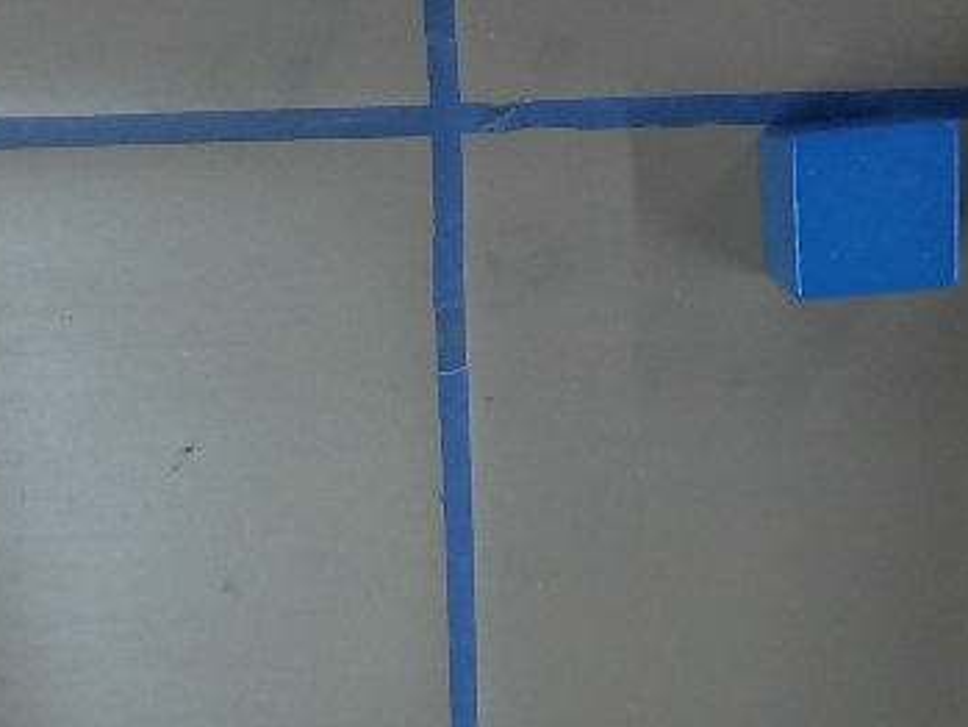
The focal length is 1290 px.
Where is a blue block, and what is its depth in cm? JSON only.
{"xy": [861, 203], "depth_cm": 37.7}
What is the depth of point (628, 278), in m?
0.434
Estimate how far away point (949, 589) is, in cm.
46.2
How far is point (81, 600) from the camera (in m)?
0.465
